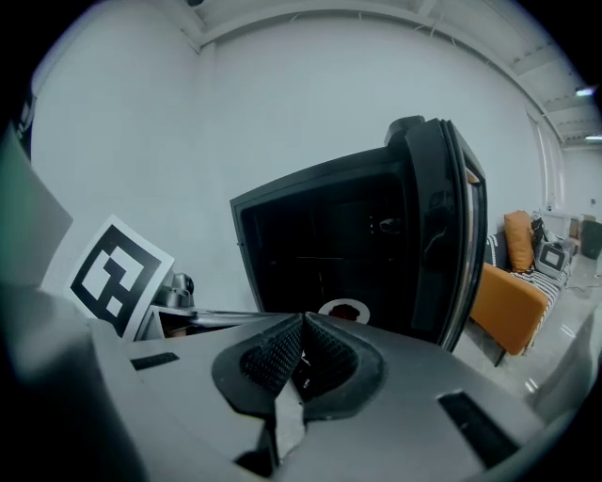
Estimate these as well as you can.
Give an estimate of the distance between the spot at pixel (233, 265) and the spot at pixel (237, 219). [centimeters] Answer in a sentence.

That's roughly 62.8 cm.

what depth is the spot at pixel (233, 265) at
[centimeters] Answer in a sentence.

It's 85.5 cm away.

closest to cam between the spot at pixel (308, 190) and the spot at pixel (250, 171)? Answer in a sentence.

The spot at pixel (308, 190) sits closer.

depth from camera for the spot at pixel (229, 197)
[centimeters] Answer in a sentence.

The camera is 76.3 cm from the spot at pixel (229, 197).

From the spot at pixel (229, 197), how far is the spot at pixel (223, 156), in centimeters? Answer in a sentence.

It's about 25.8 cm.

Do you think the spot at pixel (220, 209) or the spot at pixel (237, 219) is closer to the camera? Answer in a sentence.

The spot at pixel (237, 219) is nearer.

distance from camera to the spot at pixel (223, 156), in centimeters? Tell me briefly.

Roughly 71.8 cm from the viewpoint.

